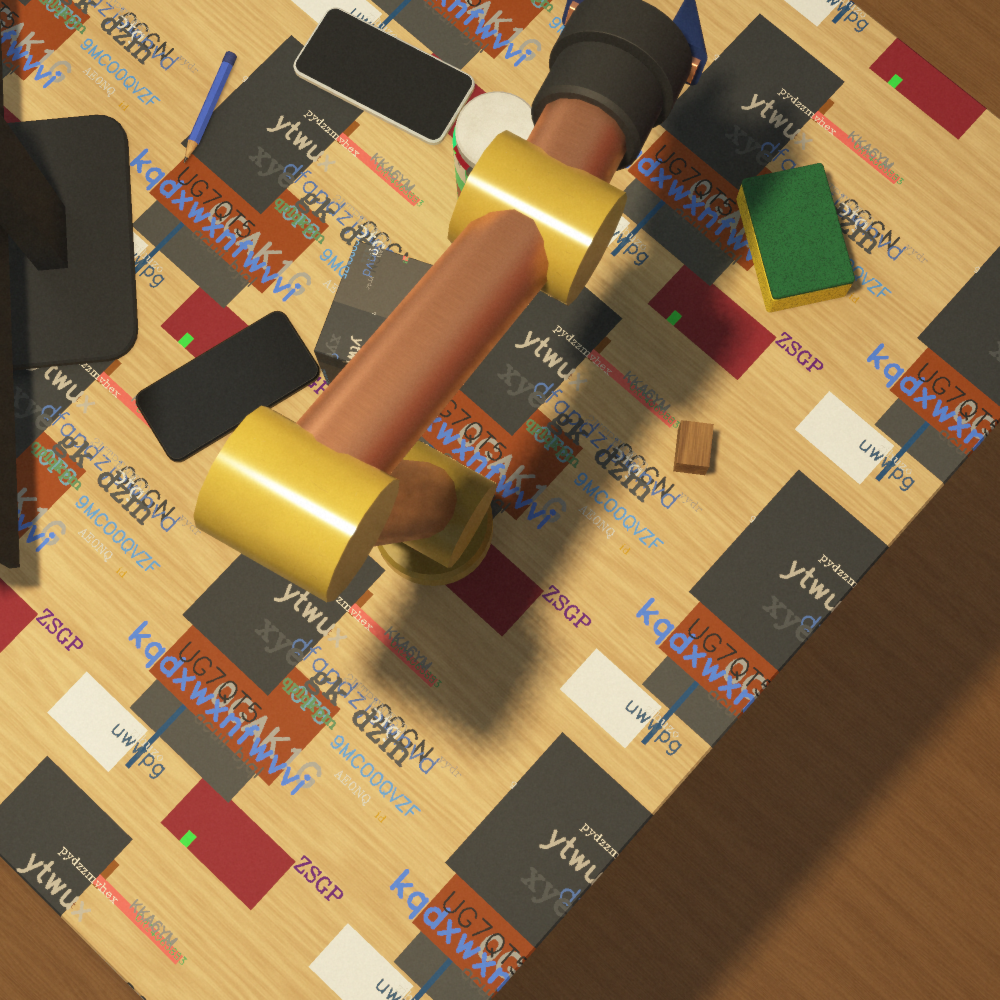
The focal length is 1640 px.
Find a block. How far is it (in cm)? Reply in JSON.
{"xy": [693, 447], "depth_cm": 131.6}
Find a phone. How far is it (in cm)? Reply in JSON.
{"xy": [227, 386], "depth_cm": 135.4}
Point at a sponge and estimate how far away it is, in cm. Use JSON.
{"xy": [795, 237], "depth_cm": 134.3}
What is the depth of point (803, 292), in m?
1.334
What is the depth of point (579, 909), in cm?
216.4
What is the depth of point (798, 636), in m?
1.313
